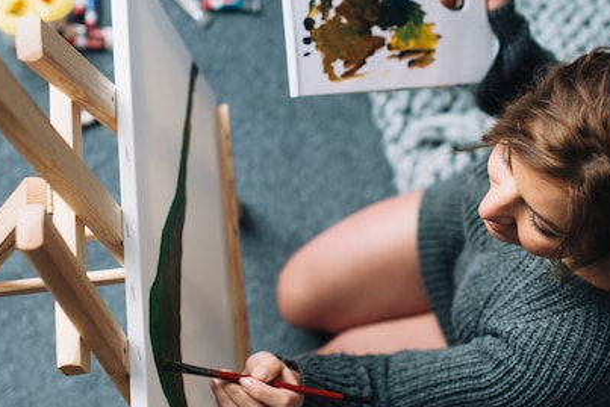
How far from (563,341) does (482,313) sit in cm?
11

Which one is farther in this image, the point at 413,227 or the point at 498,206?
the point at 413,227

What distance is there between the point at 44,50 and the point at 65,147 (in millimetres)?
74

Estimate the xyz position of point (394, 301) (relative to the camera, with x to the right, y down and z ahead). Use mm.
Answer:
(125, 138, 1129)

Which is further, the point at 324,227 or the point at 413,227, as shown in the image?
the point at 324,227

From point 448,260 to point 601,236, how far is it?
415 mm

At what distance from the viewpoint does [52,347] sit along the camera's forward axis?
1.26m

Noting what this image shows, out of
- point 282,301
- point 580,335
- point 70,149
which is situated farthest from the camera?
point 282,301

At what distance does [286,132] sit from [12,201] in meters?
0.70

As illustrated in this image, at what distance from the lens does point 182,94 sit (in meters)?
0.97

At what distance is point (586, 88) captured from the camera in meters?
0.64

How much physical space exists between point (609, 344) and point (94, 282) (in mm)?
500

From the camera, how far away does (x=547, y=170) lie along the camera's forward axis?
0.63 meters

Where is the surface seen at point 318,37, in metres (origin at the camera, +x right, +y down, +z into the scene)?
(0.02, -0.19, 0.92)

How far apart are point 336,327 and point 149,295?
21.7 inches

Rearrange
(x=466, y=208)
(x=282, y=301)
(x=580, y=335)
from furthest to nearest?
(x=282, y=301), (x=466, y=208), (x=580, y=335)

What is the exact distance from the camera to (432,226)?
105cm

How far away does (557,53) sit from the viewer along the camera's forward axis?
4.26 feet

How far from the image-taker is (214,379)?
83 cm

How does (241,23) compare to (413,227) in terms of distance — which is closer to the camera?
(413,227)

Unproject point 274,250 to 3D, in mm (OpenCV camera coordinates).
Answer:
(-51, 78, 1355)

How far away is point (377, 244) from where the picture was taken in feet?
3.61

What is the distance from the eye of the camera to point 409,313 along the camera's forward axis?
1.14 meters
